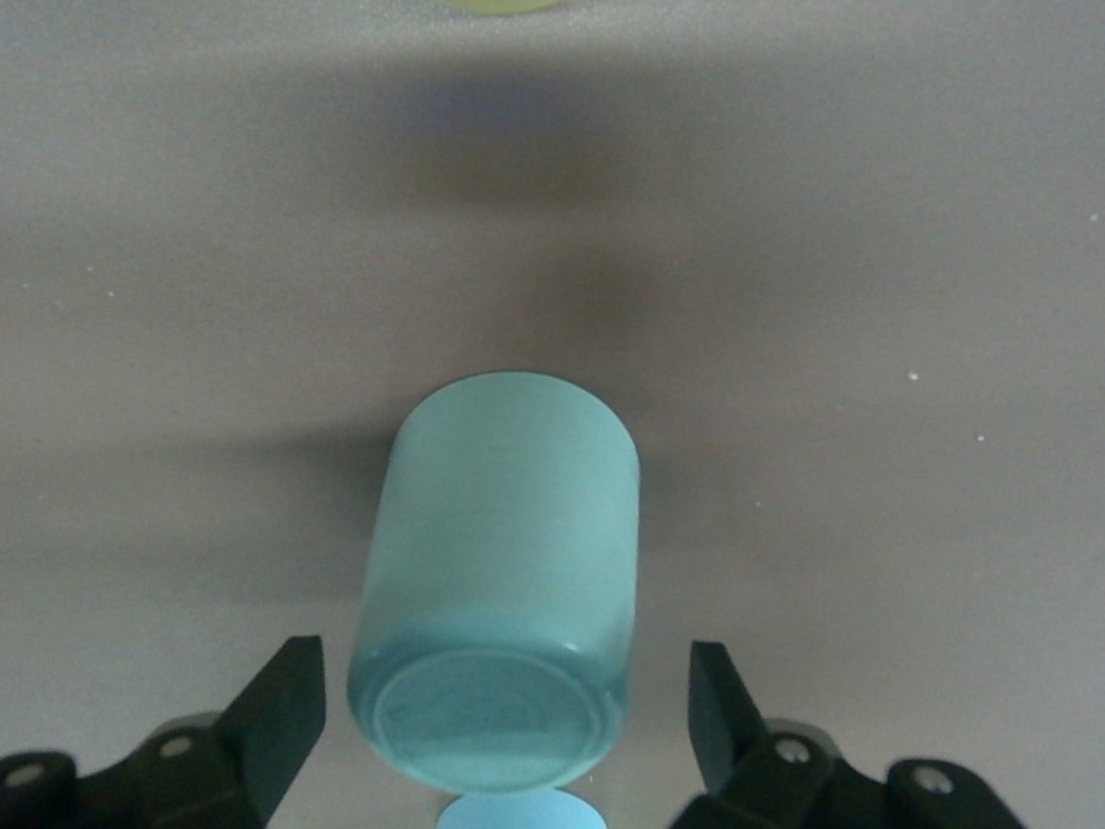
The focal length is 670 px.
Input: Jaw opening for the light blue cup, in centimetres? Roughly is fine.
Output: 6 centimeters
Input: longest dimension the light blue cup
Answer in centimetres. Roughly is fine.
Output: 10 centimeters
